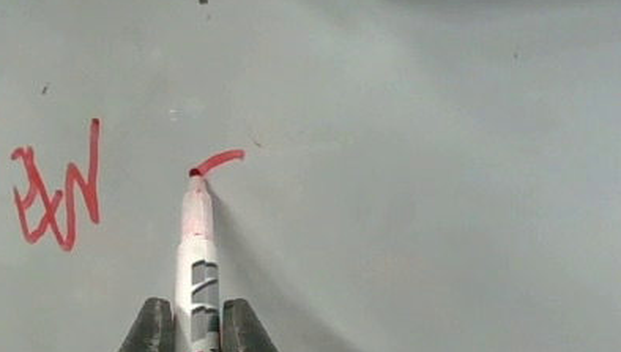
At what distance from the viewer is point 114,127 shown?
193 millimetres

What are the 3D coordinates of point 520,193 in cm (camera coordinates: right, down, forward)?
(4.6, 0.4, 16.1)

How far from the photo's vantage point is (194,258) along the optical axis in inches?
6.22

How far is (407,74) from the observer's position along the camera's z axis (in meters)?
0.159

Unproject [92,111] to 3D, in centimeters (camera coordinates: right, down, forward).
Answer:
(-6.3, -1.9, 19.3)

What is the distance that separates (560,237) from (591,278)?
1.2 centimetres

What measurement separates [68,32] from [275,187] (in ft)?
0.234

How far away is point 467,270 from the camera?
6.79 inches

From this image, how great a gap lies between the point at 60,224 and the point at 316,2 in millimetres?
114

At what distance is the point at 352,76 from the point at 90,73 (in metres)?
0.075

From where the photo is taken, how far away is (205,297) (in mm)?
143

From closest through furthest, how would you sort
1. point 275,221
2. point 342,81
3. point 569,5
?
point 569,5 < point 342,81 < point 275,221

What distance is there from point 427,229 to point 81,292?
4.81 inches

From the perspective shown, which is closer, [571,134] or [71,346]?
[571,134]

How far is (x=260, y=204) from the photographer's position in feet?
0.609

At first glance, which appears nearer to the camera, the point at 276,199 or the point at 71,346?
the point at 276,199

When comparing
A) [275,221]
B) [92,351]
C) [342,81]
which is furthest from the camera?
[92,351]

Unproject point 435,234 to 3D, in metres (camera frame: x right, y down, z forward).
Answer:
(0.030, 0.015, 0.172)

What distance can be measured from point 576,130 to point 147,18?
4.08 inches

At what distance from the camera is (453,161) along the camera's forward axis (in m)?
0.163

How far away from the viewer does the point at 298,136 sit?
17.4 centimetres

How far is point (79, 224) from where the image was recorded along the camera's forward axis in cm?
21.3

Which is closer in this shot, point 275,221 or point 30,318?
point 275,221
